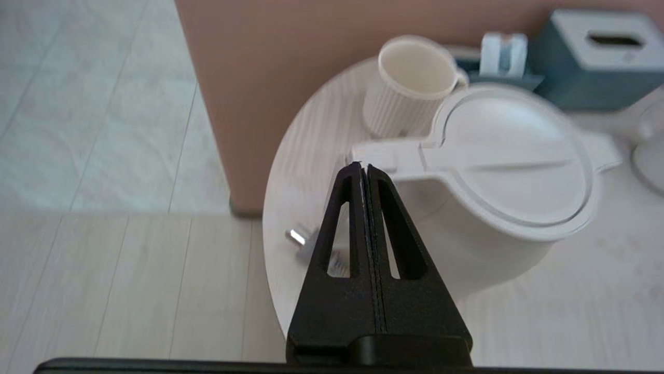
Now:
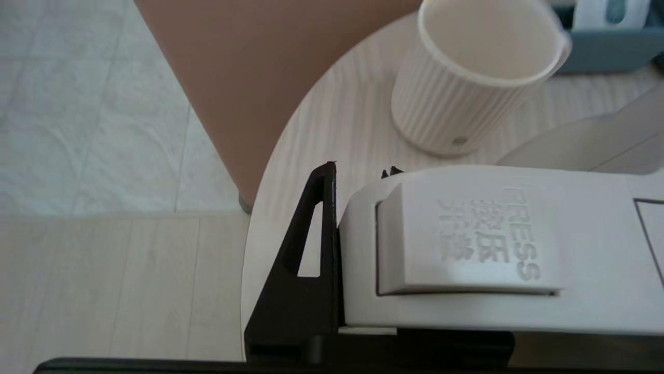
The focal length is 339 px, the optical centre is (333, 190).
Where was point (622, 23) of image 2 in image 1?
[509, 71]
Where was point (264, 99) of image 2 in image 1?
[266, 111]
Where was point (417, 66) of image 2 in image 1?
[377, 85]
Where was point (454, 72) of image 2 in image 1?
[399, 90]
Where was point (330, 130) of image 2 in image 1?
[321, 124]
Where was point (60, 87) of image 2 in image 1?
[68, 95]
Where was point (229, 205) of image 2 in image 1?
[218, 208]
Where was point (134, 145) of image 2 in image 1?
[134, 151]
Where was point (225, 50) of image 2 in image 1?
[243, 70]
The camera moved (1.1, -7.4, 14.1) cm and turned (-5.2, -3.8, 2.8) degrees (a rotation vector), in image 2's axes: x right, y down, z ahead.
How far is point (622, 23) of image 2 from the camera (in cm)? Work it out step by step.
Match in image 1: (509, 71)
Lens distortion: small
Corrected for the turn = (509, 71) rotated by (5.2, 3.8, -2.8) degrees = (539, 20)
Shift in x = 539 - 622 = -83 px
Pixels from centre = 539 - 333 = 206 px
Depth = (focal length * move right - pixels from centre * move ahead) / shift = (339 * 1.1 - 206 * 14.1) / (-83) = (372.9 - 2904.6) / (-83) = -2531.7 / (-83) = 30.5 cm
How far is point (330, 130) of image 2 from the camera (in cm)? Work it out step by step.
Match in image 1: (321, 124)
Lens distortion: small
Corrected for the turn = (321, 124) rotated by (5.2, 3.8, -2.8) degrees = (339, 92)
Shift in y = 92 - 130 = -38 px
Pixels from centre = 92 - 190 = -98 px
Depth = (focal length * move down - pixels from centre * move ahead) / shift = (339 * (-7.4) - (-98) * 14.1) / (-38) = (-2508.6 - (-1381.8)) / (-38) = -1126.8 / (-38) = 29.7 cm
